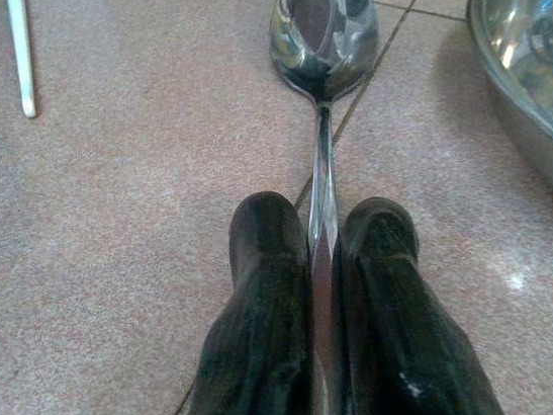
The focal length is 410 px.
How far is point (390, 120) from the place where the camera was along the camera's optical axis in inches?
5.23

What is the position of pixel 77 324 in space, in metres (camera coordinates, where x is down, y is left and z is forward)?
(0.029, 0.049, 0.101)

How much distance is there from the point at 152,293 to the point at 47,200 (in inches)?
1.86

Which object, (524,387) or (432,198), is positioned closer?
(524,387)

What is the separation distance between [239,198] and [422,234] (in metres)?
0.052

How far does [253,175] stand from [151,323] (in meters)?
0.050

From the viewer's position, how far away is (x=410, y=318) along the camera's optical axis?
62 millimetres

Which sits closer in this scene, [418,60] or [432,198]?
[432,198]

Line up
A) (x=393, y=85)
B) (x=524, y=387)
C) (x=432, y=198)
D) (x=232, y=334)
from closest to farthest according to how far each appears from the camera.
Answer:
(x=232, y=334)
(x=524, y=387)
(x=432, y=198)
(x=393, y=85)

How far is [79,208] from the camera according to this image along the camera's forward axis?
0.122 m

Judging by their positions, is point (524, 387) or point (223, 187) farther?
point (223, 187)

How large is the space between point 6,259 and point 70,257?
0.057ft

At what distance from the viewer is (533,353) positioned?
0.089 meters

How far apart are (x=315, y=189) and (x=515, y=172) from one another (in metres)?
0.060

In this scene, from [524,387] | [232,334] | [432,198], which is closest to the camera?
[232,334]

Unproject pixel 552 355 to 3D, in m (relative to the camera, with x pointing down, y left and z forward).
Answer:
(0.034, -0.063, 0.089)

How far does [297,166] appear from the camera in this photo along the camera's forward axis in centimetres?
12.5

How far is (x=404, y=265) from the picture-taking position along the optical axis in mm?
76

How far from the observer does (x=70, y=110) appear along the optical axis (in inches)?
5.73

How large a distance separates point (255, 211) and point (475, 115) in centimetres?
8.2

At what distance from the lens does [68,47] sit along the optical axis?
0.549 ft

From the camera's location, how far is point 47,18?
0.588ft

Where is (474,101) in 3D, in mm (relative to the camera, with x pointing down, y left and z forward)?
(-36, -67, 135)
